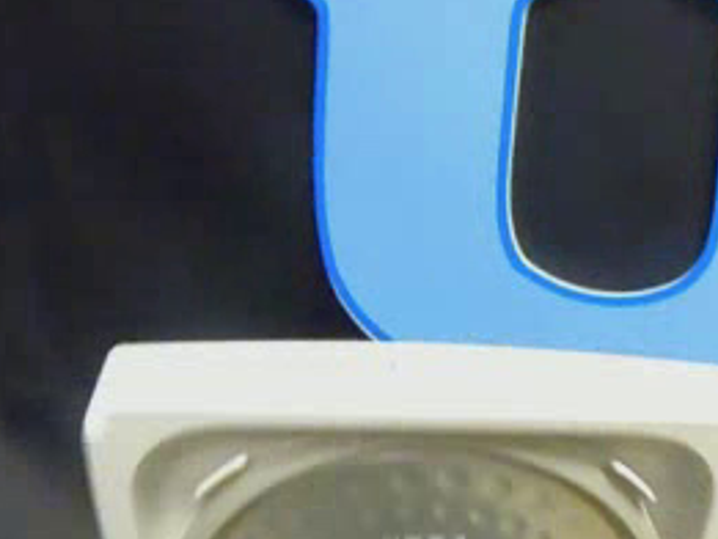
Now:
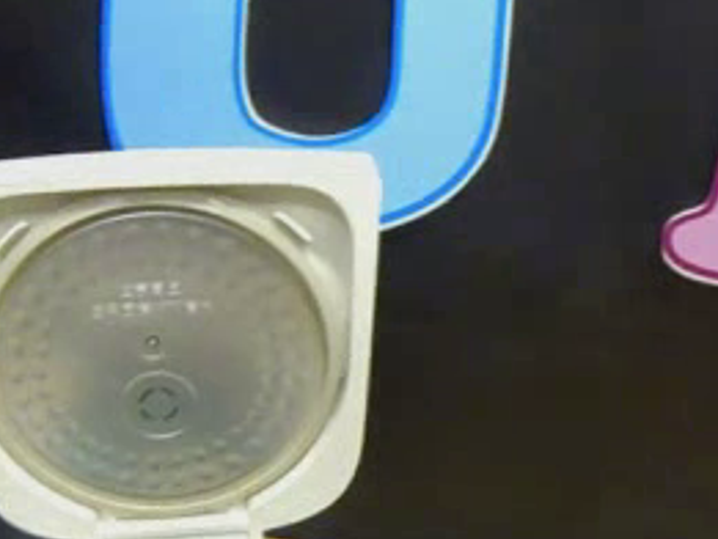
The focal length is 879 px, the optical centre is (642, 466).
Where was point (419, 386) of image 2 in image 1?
out of view
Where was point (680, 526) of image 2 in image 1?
out of view
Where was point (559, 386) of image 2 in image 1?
out of view
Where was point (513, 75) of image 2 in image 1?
out of view
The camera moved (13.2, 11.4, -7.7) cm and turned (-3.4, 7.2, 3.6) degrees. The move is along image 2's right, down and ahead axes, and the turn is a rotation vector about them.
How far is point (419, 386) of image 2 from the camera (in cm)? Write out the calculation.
Same point in image 1: out of view, so can't triangulate
Estimated depth ≈ 63.9 cm
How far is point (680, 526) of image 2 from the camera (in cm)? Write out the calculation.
Same point in image 1: out of view, so can't triangulate
Estimated depth ≈ 71.4 cm
